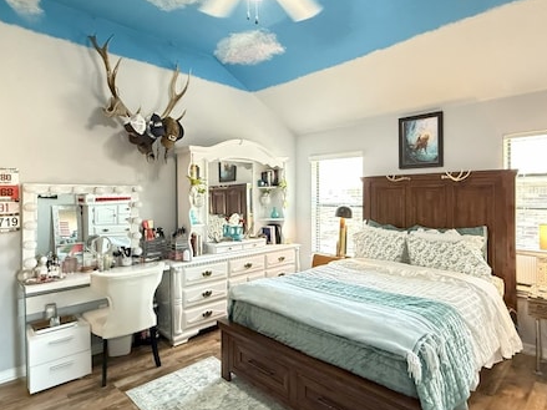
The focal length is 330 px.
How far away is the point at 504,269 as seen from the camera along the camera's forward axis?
3.02m

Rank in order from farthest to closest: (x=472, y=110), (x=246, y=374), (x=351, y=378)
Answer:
(x=472, y=110) → (x=246, y=374) → (x=351, y=378)

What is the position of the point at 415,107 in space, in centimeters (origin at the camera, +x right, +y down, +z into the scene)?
(167, -114, 368)

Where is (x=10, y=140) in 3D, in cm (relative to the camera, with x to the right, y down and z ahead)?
(-217, -55, 289)

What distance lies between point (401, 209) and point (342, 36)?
2012 mm

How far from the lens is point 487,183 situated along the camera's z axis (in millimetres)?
3116

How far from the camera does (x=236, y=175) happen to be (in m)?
4.21

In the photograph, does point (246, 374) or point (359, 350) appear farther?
point (246, 374)

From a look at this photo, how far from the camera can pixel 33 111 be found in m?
2.99

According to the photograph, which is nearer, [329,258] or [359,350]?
[359,350]

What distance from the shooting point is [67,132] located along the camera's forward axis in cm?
317

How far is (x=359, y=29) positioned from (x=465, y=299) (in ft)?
8.11

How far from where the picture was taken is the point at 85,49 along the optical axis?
3213mm

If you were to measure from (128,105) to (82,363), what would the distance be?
96.0 inches

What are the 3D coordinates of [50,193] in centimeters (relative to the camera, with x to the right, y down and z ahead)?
(-195, -11, 306)

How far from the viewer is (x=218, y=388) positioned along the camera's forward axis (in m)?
2.62

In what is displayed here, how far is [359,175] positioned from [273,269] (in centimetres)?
171

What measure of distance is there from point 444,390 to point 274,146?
3772mm

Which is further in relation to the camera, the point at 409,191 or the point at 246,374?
the point at 409,191

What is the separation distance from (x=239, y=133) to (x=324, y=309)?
2.96m

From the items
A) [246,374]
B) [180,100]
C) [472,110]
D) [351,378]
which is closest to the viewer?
[351,378]

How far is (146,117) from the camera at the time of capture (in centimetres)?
357

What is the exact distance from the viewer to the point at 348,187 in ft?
15.0
